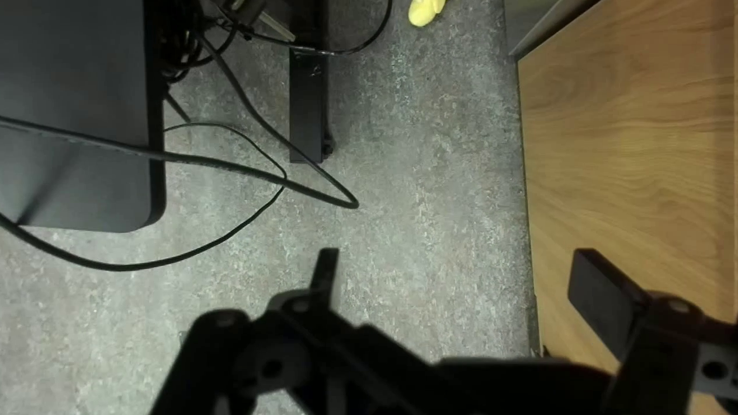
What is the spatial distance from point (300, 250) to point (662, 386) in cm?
89.4

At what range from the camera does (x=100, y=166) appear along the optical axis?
0.746 ft

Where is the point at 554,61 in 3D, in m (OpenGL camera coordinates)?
(0.236, 0.185, -0.544)

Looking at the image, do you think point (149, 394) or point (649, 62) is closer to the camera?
point (649, 62)

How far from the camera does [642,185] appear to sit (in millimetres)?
352

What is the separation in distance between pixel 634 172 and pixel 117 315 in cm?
113.2

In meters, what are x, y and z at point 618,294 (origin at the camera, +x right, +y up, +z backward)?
(0.074, -0.026, -0.127)

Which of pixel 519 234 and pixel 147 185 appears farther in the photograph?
pixel 519 234

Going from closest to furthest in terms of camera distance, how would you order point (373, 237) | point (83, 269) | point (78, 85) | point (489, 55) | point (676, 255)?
point (78, 85)
point (676, 255)
point (489, 55)
point (373, 237)
point (83, 269)

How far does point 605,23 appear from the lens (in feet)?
1.30

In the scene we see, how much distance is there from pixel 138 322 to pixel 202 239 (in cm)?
28.7

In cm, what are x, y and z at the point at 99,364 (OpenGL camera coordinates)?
(-68.5, -40.0, -109.4)

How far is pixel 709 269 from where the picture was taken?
0.28m

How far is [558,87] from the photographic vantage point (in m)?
0.54

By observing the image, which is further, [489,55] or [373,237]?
[373,237]

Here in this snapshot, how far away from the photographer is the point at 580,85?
18.35 inches

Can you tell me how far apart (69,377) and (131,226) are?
1.18 m

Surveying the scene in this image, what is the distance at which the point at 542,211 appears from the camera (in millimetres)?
670

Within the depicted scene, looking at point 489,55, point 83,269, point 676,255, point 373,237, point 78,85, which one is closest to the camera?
point 78,85

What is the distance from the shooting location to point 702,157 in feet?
0.90

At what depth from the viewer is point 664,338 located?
0.09 meters

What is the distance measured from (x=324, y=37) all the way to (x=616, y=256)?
2.139ft

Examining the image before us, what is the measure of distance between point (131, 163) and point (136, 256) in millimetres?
913
